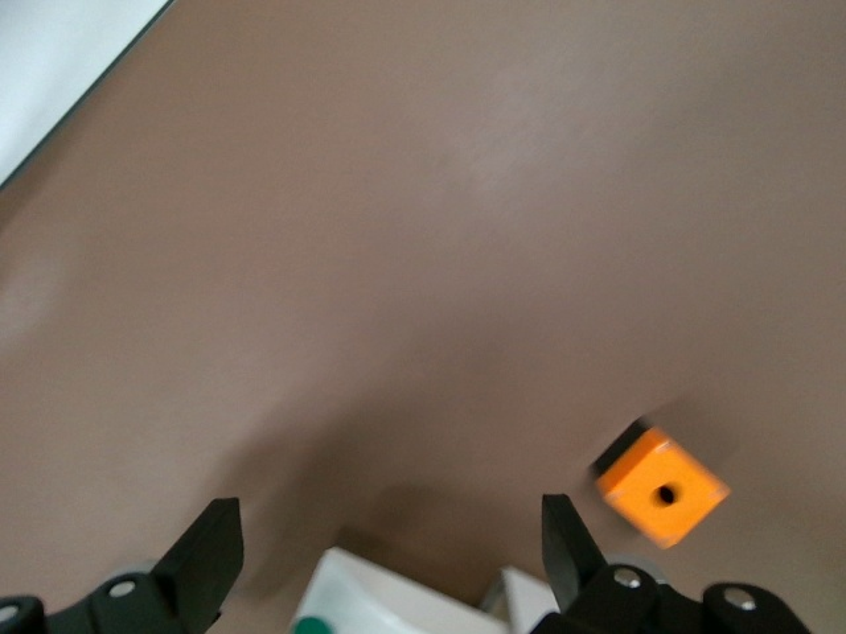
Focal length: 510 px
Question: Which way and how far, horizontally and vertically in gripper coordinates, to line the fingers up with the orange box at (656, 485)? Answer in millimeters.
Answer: Move 222 millimetres right and 125 millimetres down.

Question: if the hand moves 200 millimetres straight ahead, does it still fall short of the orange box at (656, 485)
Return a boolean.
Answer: true

